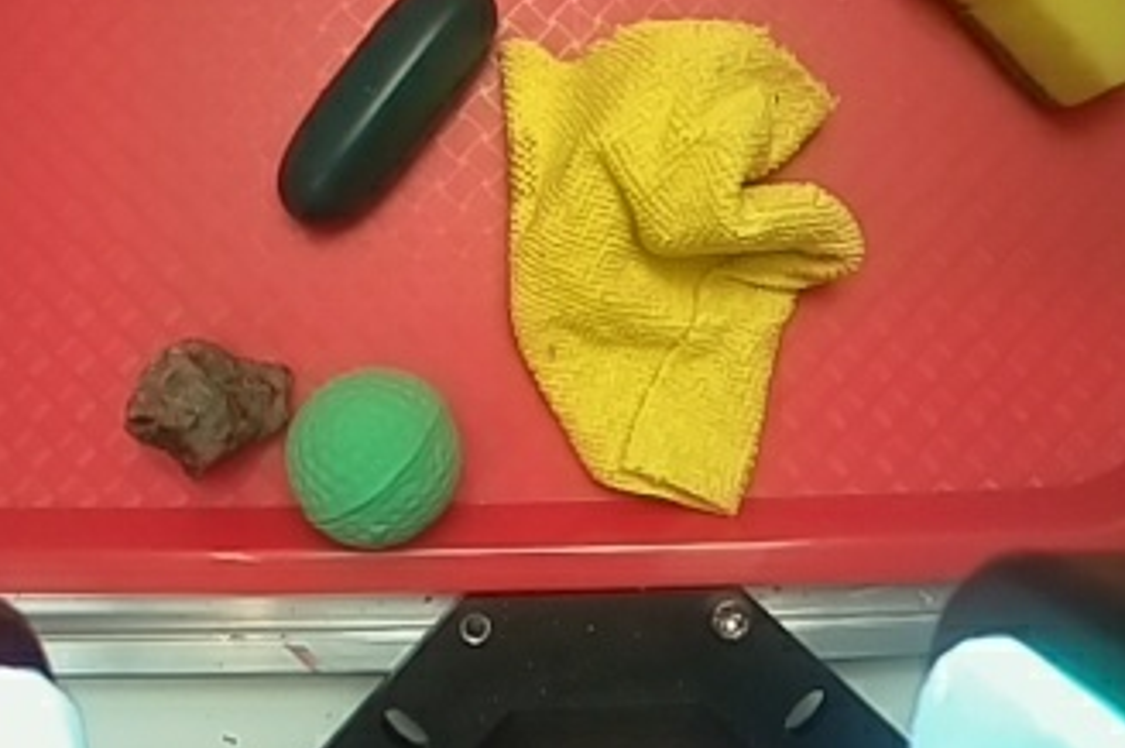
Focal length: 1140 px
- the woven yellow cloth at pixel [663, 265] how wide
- 8.1cm
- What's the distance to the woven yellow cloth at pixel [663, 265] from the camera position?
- 26.8cm
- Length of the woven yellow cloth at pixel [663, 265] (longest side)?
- 11.4cm
